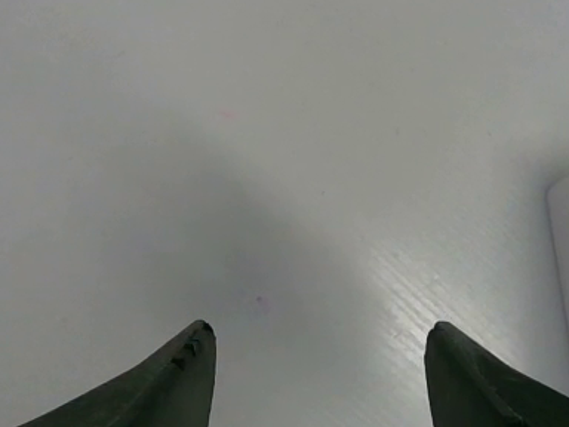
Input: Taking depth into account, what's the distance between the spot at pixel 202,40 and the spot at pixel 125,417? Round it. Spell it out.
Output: twelve inches
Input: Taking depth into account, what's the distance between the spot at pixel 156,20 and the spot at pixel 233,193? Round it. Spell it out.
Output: four inches
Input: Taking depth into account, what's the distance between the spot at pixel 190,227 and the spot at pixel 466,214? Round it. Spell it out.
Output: six inches
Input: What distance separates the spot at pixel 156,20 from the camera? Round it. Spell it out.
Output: fourteen inches
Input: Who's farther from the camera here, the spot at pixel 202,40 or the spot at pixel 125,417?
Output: the spot at pixel 202,40
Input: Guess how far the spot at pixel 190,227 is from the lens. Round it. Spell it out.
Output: thirteen inches
